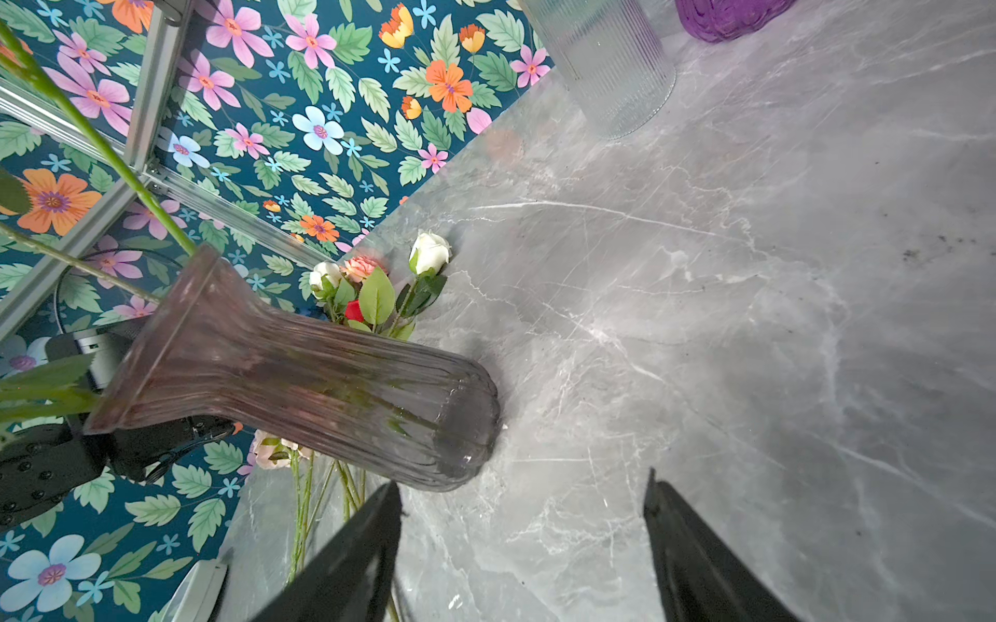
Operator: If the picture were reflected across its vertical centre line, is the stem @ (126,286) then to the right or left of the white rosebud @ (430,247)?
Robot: Right
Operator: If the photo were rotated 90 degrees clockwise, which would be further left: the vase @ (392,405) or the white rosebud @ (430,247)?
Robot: The vase
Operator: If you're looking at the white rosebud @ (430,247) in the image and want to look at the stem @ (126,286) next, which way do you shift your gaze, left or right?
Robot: Left
